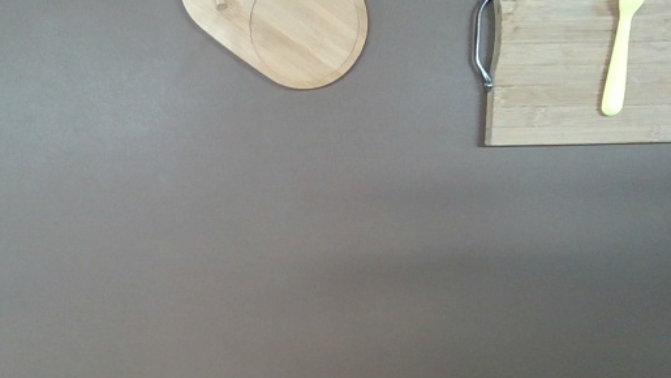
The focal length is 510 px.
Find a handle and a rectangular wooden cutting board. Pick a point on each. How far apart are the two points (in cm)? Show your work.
Handle: at (618, 67), depth ≈ 54.4 cm
Rectangular wooden cutting board: at (551, 54), depth ≈ 54.7 cm
Gap in the image plane ≈ 7.2 cm
Depth gap = 54.7 - 54.4 = 0.3 cm
Distance = sqrt(gap in the image plane^2 + depth gap^2) = sqrt(7.2^2 + 0.3^2) = 7.2 cm
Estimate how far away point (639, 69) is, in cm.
55.1
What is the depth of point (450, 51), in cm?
56.3
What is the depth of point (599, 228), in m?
0.602
